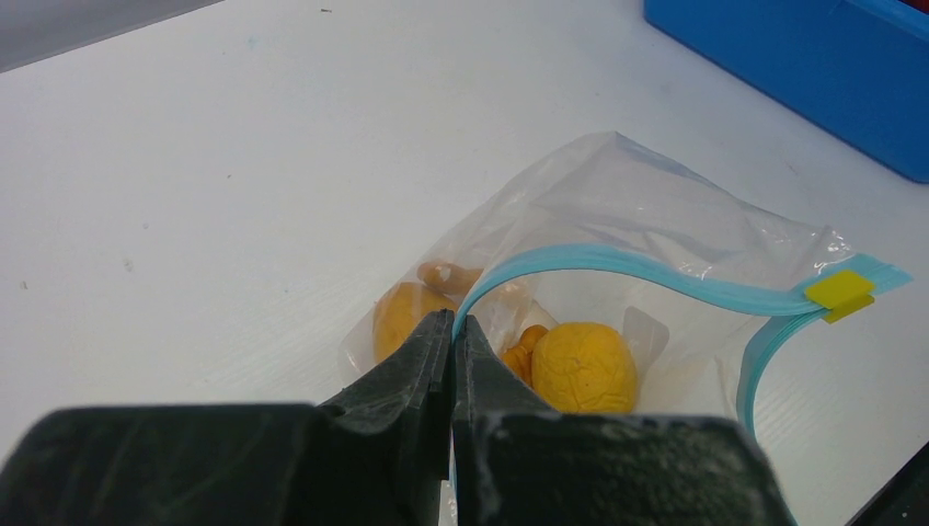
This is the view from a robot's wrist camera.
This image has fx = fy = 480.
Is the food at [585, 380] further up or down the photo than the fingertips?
Down.
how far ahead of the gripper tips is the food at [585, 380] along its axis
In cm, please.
3.2 cm.
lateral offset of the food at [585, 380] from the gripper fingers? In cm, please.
Right 6.5 cm.
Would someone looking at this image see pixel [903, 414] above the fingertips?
No.
